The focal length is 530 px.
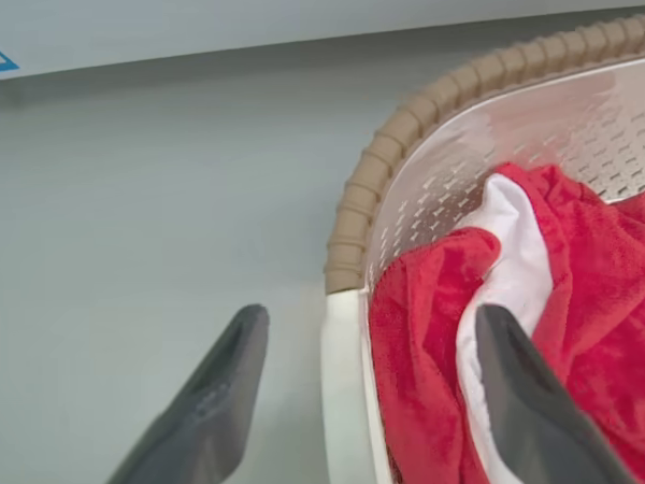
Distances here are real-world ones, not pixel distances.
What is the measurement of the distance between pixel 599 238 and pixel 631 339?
4.0 centimetres

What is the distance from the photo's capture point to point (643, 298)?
0.599ft

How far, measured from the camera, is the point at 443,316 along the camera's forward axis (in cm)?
17.3

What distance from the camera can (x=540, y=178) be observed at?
0.668 feet

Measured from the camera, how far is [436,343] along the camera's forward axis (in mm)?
170

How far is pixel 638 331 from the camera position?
178mm

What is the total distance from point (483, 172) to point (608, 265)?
5.8cm

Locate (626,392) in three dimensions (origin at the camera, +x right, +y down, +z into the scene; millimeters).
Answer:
(108, 53, 173)

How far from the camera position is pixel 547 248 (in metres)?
0.18

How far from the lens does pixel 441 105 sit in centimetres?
15.8

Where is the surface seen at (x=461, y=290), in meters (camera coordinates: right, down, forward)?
(0.048, 0.017, 0.175)

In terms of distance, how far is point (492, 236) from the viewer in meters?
0.18

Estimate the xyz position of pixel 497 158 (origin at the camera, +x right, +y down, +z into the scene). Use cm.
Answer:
(6.6, -3.1, 19.7)

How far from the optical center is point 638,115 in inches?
7.78

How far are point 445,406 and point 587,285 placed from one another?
7.5cm
